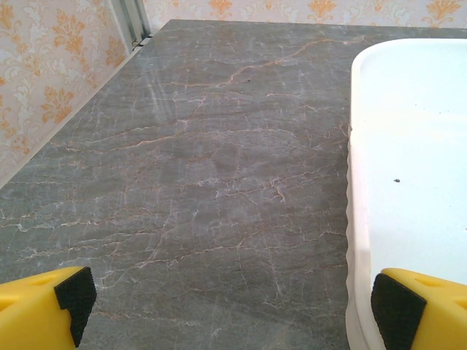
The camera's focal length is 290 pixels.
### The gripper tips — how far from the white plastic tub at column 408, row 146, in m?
About 0.201 metres.

